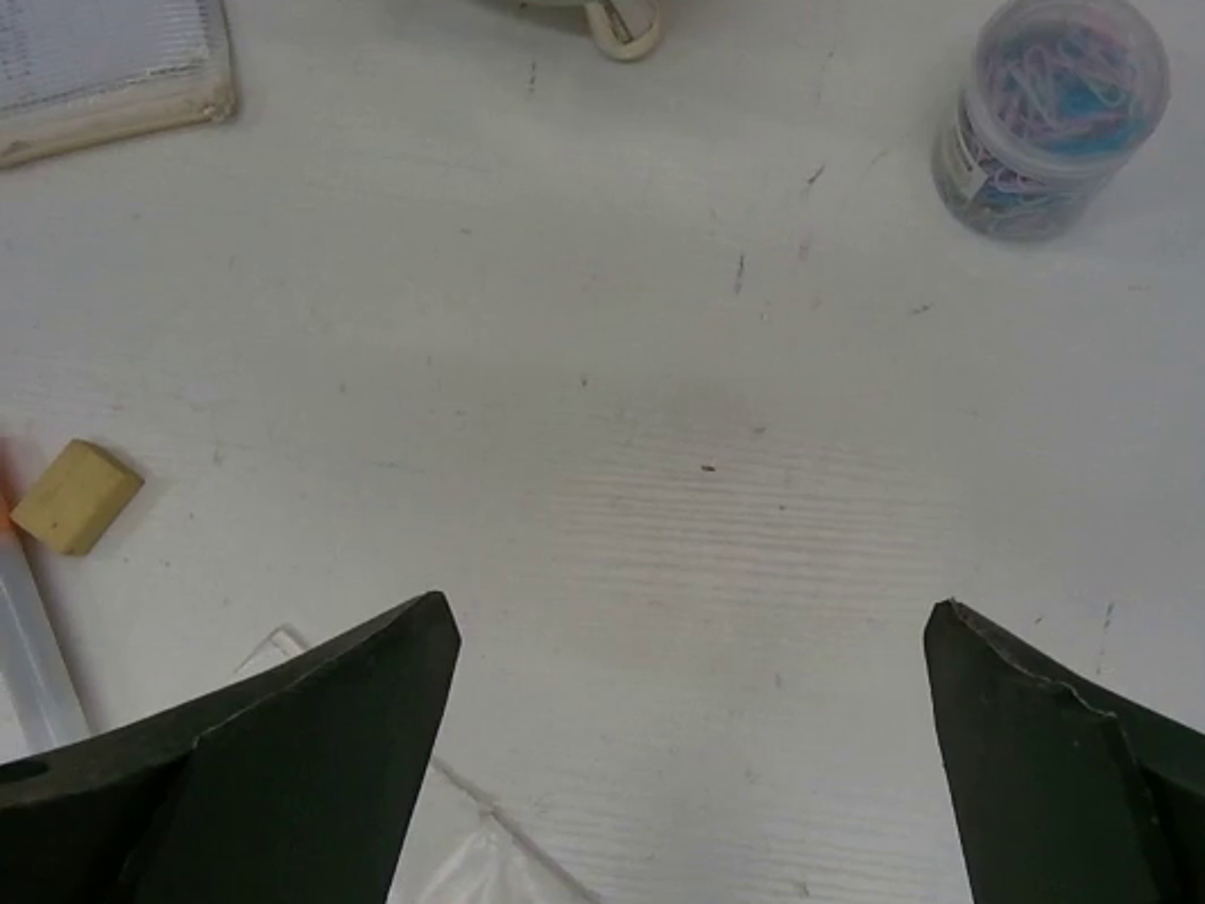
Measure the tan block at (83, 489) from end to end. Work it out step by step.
True span ≈ 3.5 cm
Endpoints: (41, 542), (111, 455)
Span in pixels = sqrt((111 - 41)^2 + (542 - 455)^2) = 112 px
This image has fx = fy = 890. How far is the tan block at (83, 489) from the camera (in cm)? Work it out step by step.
Depth = focal length * true span / span in pixels = 890 * 3.5 / 112 = 27.8 cm
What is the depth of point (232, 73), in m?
0.312
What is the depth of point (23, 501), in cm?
28.3
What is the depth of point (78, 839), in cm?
6.4
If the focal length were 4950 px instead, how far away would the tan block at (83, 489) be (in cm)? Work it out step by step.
Depth = focal length * true span / span in pixels = 4950 * 3.5 / 112 = 154.7 cm
